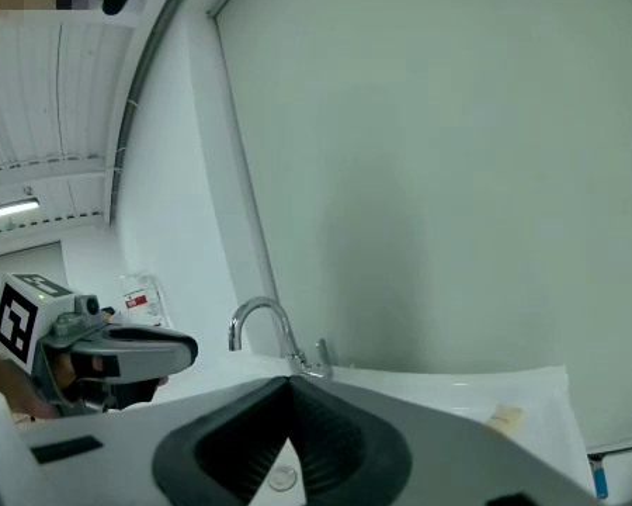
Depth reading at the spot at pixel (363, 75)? approx. 18.1 in
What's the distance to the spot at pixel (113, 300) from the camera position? approx. 105.2 in
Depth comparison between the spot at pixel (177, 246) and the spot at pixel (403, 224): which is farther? the spot at pixel (177, 246)
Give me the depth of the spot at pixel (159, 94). approx. 33.5 in
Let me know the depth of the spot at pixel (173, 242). approx. 36.2 in
